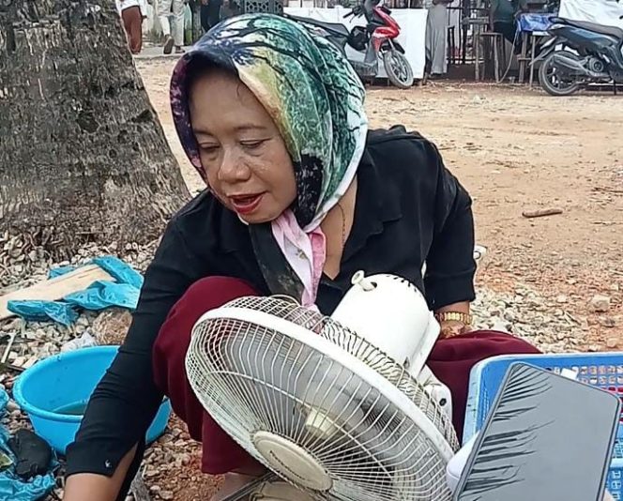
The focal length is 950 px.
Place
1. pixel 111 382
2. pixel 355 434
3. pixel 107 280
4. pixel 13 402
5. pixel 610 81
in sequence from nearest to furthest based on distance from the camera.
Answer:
pixel 355 434 → pixel 111 382 → pixel 13 402 → pixel 107 280 → pixel 610 81

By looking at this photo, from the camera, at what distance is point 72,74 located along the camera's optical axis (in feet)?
12.0

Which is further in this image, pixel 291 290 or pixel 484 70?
pixel 484 70

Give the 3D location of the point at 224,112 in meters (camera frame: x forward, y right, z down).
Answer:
(1.70, -0.16, -0.25)

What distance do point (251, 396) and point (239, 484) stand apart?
68cm

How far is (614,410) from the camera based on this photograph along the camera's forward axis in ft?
3.33

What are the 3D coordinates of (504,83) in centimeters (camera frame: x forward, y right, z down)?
(1224, 249, -217)

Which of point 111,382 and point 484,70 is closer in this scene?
point 111,382

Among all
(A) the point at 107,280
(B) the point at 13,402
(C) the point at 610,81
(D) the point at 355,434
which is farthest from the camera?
(C) the point at 610,81

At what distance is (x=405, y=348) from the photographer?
152cm

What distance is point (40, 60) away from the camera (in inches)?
142

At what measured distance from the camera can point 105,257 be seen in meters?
3.58

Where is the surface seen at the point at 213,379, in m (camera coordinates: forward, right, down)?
(1.44, -0.15, 0.20)

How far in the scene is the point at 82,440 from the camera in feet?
5.78

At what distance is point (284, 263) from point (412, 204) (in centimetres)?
35

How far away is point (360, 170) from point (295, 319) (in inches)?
29.8

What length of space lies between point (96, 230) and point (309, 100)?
6.94ft

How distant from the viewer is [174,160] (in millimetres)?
4000

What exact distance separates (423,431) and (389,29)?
34.0 feet

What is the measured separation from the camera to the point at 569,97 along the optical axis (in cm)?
1053

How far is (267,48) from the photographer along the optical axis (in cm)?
173

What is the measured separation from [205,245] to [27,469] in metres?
0.88

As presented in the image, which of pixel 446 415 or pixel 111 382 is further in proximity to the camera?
pixel 111 382
